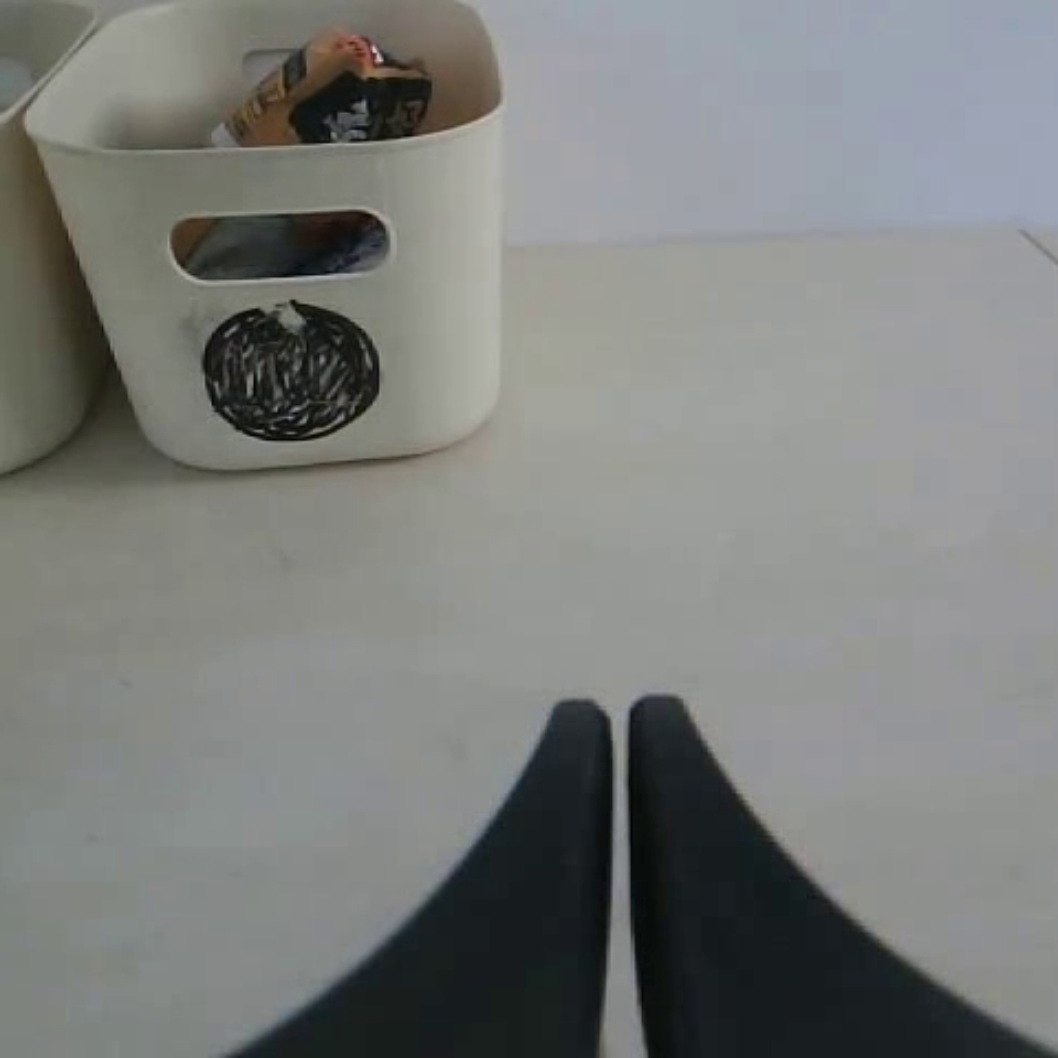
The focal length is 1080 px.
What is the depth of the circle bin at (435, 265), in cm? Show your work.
Actual span ≈ 15.9 cm
Edges: (69, 235), (501, 235)
Apparent span = 501 - 69 = 432 px
Depth = focal length · actual span / apparent span = 1080 · 15.9 / 432 = 39.8 cm
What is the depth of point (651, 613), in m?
0.40
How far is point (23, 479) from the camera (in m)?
0.46
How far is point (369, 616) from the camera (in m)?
0.40
